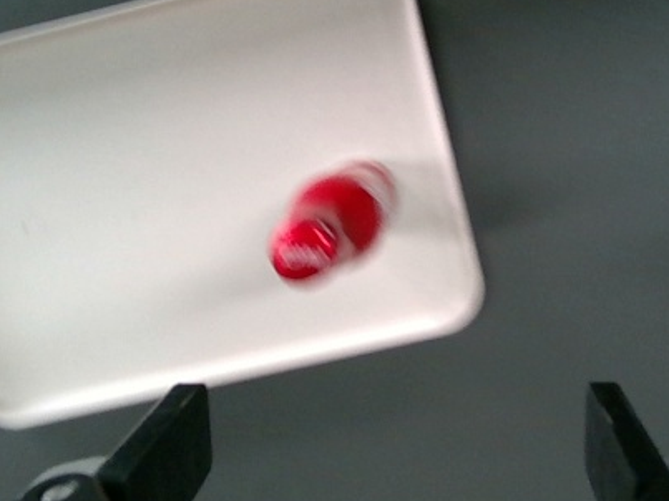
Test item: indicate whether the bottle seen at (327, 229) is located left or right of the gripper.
left
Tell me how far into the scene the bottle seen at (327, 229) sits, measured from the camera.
28.9 centimetres
